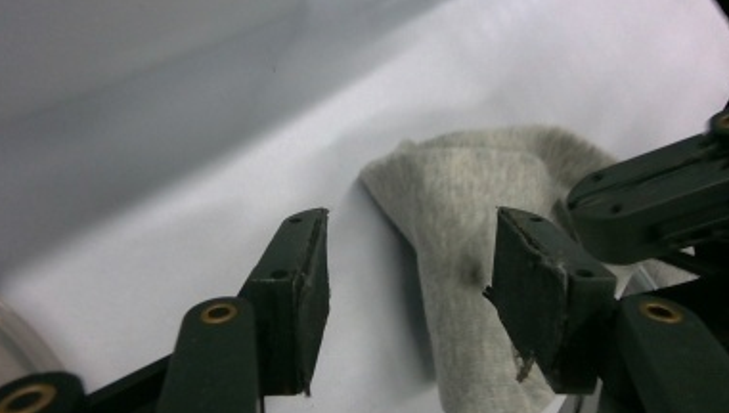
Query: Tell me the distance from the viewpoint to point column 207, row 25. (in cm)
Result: The camera is 11.4 cm from point column 207, row 25.
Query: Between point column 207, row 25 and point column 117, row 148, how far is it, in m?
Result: Roughly 0.041 m in a straight line.
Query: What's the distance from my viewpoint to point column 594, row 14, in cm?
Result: Roughly 23.9 cm.
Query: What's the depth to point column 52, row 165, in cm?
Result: Estimated at 10.5 cm.
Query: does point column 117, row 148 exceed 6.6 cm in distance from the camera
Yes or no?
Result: Yes.
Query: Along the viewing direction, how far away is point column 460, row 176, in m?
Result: Estimated at 0.112 m.
